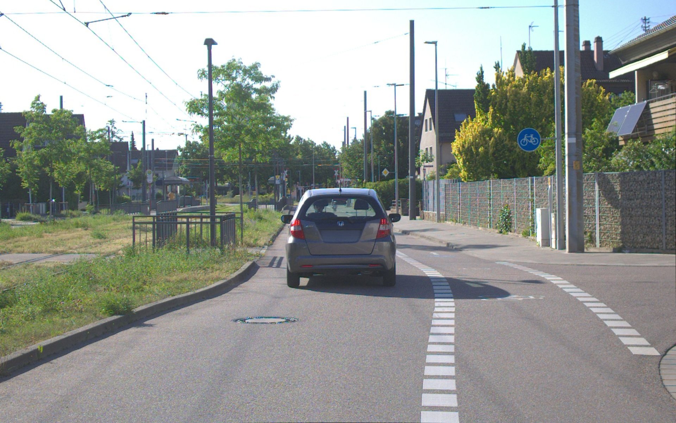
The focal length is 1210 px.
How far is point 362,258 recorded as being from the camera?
56.6 ft

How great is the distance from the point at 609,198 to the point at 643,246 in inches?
73.1

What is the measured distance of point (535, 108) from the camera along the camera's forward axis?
5360cm

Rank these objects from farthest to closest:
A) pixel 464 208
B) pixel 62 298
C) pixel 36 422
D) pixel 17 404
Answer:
pixel 464 208 → pixel 62 298 → pixel 17 404 → pixel 36 422

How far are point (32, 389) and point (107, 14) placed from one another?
68.7 feet

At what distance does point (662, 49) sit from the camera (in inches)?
1556

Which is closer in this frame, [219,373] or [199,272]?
[219,373]

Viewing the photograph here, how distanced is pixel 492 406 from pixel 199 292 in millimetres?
8537

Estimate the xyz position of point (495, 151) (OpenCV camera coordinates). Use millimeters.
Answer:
(7209, -2510, 54310)

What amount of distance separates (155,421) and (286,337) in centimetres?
449

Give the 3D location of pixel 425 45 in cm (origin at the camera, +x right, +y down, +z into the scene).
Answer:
(495, -889, 6677)

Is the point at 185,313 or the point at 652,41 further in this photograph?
the point at 652,41

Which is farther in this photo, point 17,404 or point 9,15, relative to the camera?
point 9,15

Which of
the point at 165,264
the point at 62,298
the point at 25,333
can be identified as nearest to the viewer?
the point at 25,333

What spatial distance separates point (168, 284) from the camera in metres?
17.8

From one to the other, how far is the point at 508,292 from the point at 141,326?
6315mm

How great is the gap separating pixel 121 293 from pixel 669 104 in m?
26.1

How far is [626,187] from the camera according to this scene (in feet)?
94.2

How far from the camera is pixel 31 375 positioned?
9793 mm

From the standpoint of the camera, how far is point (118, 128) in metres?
71.7

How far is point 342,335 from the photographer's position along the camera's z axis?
12.6m

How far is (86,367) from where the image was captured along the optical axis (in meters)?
10.2

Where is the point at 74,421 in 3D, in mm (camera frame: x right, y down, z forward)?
(-1719, 1397, 7946)
